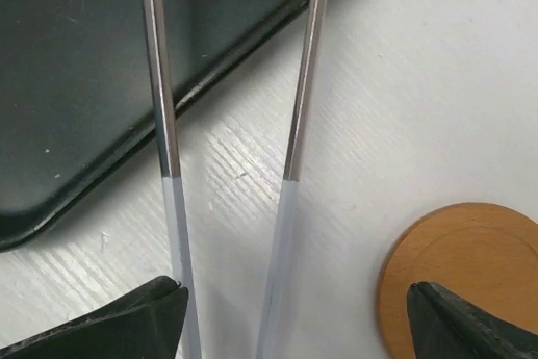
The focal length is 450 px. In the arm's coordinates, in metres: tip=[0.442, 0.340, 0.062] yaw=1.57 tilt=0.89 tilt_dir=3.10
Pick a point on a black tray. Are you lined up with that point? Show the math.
Black tray: pixel (6, 72)
Where the gripper would land if lowered straight down: (290, 280)
Offset right in the picture ≈ -0.122 m
Offset up in the picture ≈ 0.088 m
Picture right, in the arm's axes = (cos(yaw), sin(yaw)) = (cos(1.57), sin(1.57)) = (0.001, 1.000)
Picture up, in the arm's axes = (-sin(yaw), cos(yaw)) = (-1.000, 0.001)
Move = offset right × picture right + offset up × picture up = -0.122 × (0.001, 1.000) + 0.088 × (-1.000, 0.001) = (-0.088, -0.122) m
New position = tip + move = (0.442, 0.340) + (-0.088, -0.122) = (0.354, 0.218) m
Length of the move = √((-0.088)² + (-0.122)²) = 0.150 m
Lined up (within 0.02 m)? 0.150 ≥ 0.02, so no
